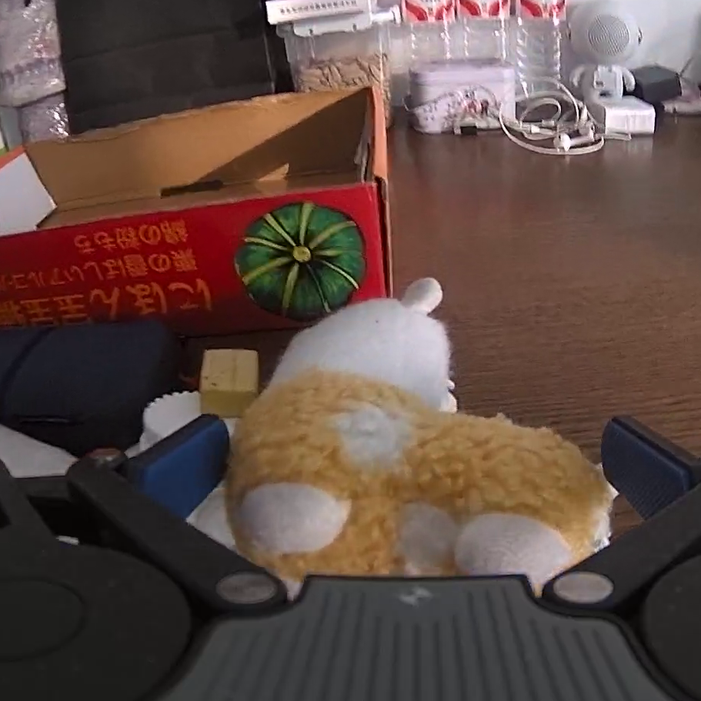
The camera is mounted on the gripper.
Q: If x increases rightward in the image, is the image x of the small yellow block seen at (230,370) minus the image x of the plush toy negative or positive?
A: Negative
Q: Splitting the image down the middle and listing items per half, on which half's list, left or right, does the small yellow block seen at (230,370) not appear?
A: Right
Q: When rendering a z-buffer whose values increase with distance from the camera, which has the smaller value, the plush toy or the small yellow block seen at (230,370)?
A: The plush toy
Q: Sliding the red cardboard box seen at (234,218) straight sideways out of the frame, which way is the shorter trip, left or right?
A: Left
